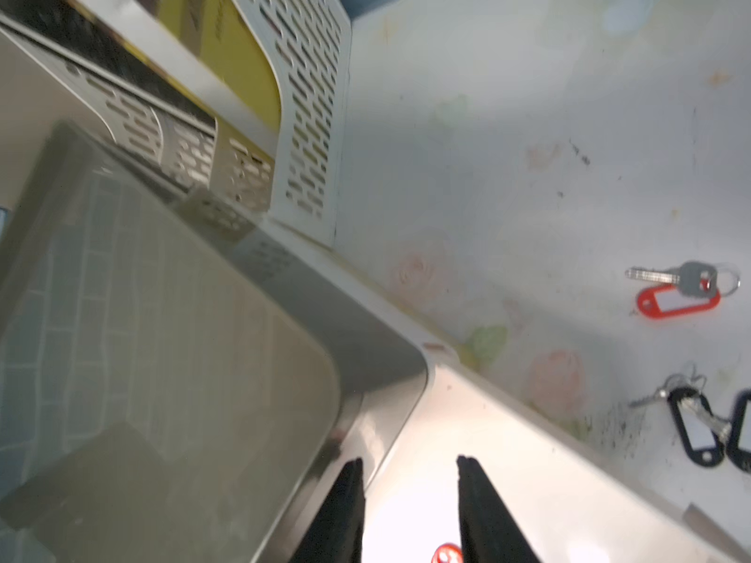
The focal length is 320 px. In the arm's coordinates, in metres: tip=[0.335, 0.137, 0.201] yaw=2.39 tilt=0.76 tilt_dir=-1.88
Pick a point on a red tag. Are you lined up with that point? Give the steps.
Red tag: at (672, 294)
Spot straight below the gripper: (489, 402)
Offset right in the image ≈ 0.136 m
Offset up in the image ≈ 0.077 m
Image right, in the arm's axes = (cos(yaw), sin(yaw)) = (cos(2.39), sin(2.39)) = (-0.731, 0.683)
Image up, in the arm's axes = (-sin(yaw), cos(yaw)) = (-0.683, -0.731)
Move = offset right × image right + offset up × image up = 0.136 × (-0.731, 0.683) + 0.077 × (-0.683, -0.731) = (-0.152, 0.037) m
Goal = tip + move = (0.335, 0.137) + (-0.152, 0.037) = (0.183, 0.174) m
Length of the move = √((-0.152)² + 0.037²) = 0.156 m
Lined up (within 0.02 m)? 0.156 ≥ 0.02, so no
